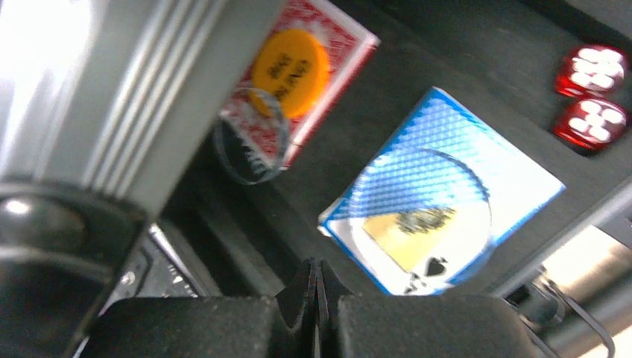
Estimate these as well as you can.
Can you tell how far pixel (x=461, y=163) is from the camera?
14.0 centimetres

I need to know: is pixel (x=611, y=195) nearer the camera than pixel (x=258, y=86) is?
yes

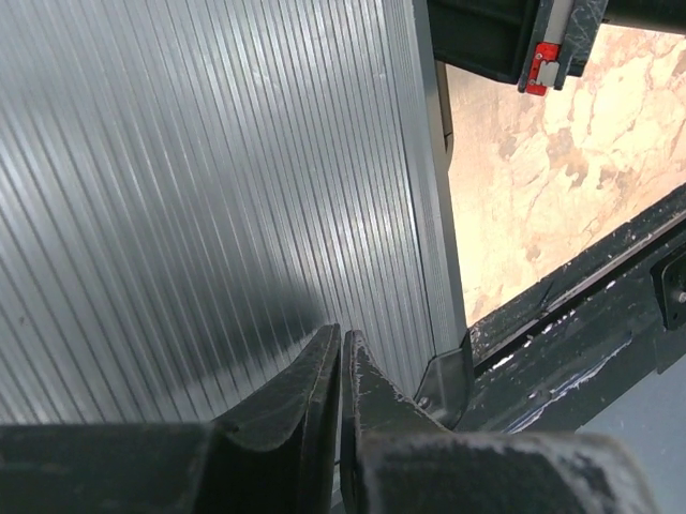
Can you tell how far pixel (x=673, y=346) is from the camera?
41.1 centimetres

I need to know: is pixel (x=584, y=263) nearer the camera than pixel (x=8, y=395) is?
no

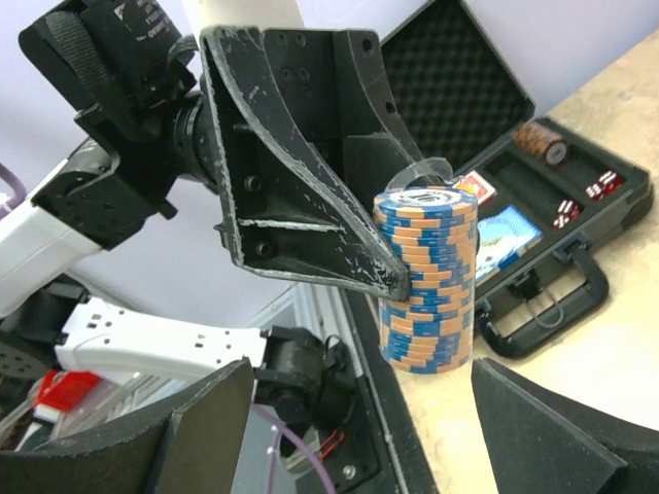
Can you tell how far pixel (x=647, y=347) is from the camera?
37.9 centimetres

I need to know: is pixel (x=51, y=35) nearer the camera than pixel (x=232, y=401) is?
no

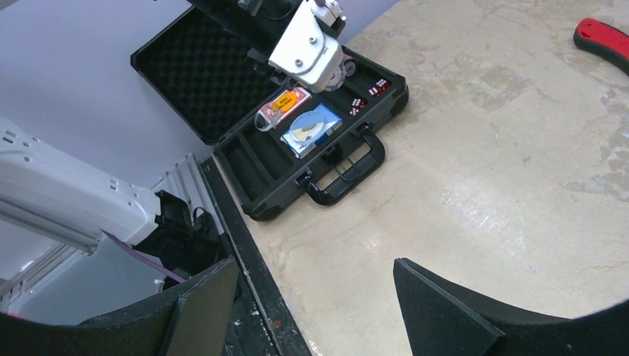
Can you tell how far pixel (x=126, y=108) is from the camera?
63.0 centimetres

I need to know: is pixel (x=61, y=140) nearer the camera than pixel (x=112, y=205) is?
no

